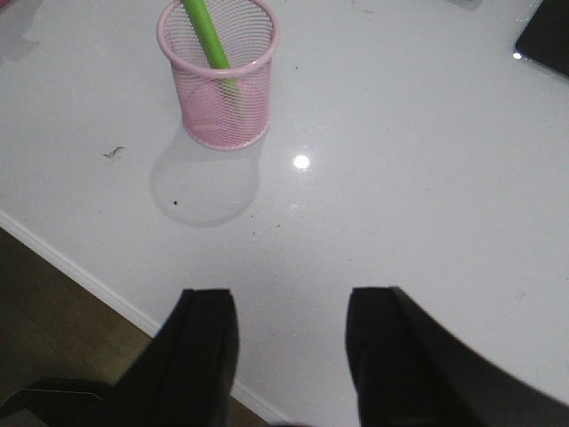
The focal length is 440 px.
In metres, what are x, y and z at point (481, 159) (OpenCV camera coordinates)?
(0.184, -0.040, 0.406)

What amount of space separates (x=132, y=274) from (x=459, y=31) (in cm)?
41.7

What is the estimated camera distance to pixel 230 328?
0.343 feet

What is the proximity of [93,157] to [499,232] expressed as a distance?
0.353 m

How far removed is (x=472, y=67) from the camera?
458 mm

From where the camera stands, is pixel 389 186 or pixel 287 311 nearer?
pixel 287 311

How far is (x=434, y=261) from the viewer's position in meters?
0.358

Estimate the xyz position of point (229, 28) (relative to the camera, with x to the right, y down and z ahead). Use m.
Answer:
(-0.043, -0.143, 0.363)

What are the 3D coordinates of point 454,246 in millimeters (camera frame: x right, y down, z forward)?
(144, 36, 365)

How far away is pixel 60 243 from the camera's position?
1.134ft

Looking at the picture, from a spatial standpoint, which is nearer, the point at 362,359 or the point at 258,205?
the point at 362,359

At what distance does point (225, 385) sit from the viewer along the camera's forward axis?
0.094 meters

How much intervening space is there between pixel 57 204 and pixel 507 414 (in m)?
0.367

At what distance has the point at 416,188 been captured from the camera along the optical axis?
0.388 metres

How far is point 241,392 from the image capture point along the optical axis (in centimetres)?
30.5

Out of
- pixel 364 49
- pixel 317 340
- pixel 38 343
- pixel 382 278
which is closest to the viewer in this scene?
pixel 317 340

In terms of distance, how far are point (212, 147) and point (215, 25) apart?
0.329ft

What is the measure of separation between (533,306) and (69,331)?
3.214ft

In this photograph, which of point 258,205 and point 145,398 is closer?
point 145,398

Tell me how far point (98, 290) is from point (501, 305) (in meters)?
0.310

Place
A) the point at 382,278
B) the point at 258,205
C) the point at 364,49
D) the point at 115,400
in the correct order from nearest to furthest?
the point at 115,400 < the point at 382,278 < the point at 258,205 < the point at 364,49

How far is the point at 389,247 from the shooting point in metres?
0.361

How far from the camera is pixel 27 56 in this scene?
1.404 ft
